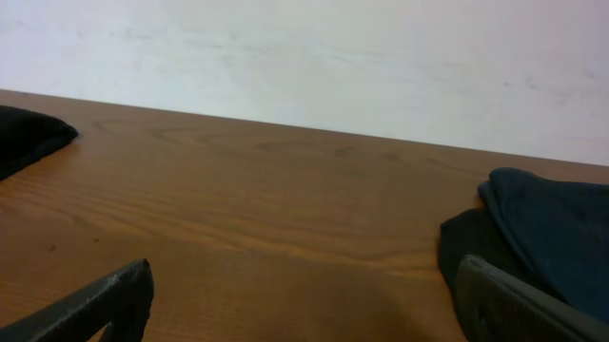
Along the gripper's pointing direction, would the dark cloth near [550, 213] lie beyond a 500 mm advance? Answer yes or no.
No.
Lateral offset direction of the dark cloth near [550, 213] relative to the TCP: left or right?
Right.
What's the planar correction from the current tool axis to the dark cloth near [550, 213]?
Right: 282 mm, down: 119 mm.
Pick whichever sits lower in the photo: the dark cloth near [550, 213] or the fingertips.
The fingertips.
